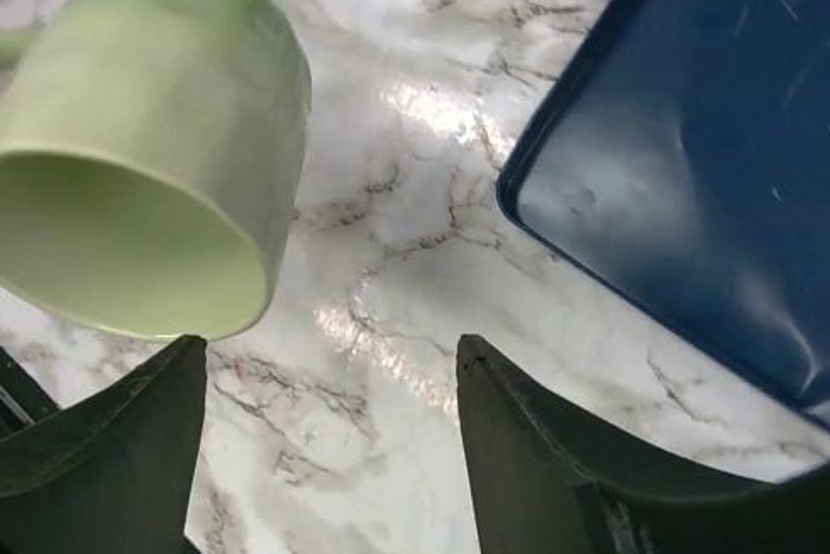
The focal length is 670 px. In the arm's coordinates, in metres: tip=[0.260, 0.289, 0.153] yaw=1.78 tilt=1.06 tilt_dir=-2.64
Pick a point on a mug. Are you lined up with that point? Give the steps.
Mug: at (121, 193)
Spot straight below the gripper: (499, 347)
Offset right in the picture: about -0.078 m
Offset up in the picture: about 0.047 m
Picture right, in the arm's axes = (cos(yaw), sin(yaw)) = (cos(1.78), sin(1.78)) = (-0.208, 0.978)
Picture up, in the arm's axes = (-sin(yaw), cos(yaw)) = (-0.978, -0.208)
Move = offset right * picture right + offset up * picture up = -0.078 * (-0.208, 0.978) + 0.047 * (-0.978, -0.208) = (-0.030, -0.086) m
New position = tip + move = (0.260, 0.289) + (-0.030, -0.086) = (0.230, 0.203) m
Distance to move = sqrt((-0.030)^2 + (-0.086)^2) = 0.091 m
Lined up (within 0.02 m)? 0.091 >= 0.02, so no
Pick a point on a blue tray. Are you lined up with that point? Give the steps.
Blue tray: at (703, 160)
Spot straight below the gripper: (499, 347)
Offset right in the picture: about 0.078 m
Offset up in the picture: about 0.065 m
Picture right, in the arm's axes = (cos(yaw), sin(yaw)) = (cos(1.78), sin(1.78)) = (-0.208, 0.978)
Picture up, in the arm's axes = (-sin(yaw), cos(yaw)) = (-0.978, -0.208)
Move = offset right * picture right + offset up * picture up = 0.078 * (-0.208, 0.978) + 0.065 * (-0.978, -0.208) = (-0.080, 0.063) m
New position = tip + move = (0.260, 0.289) + (-0.080, 0.063) = (0.180, 0.352) m
Distance to move = sqrt((-0.080)^2 + 0.063^2) = 0.102 m
Lined up (within 0.02 m)? 0.102 >= 0.02, so no
